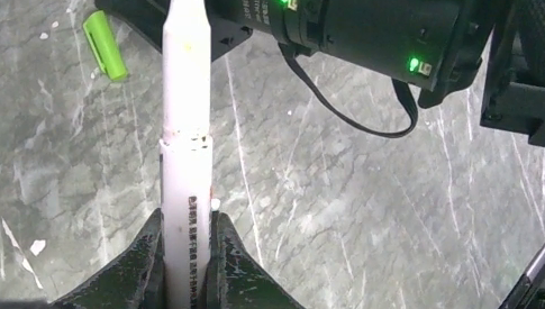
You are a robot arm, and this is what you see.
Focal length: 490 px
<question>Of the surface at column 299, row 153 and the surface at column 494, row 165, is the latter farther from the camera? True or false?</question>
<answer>True.</answer>
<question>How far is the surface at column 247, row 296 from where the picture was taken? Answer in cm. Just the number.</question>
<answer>8.1</answer>
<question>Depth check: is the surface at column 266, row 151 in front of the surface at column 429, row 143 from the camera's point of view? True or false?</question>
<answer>True.</answer>
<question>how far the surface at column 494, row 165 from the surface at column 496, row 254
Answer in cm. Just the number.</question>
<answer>9.1</answer>
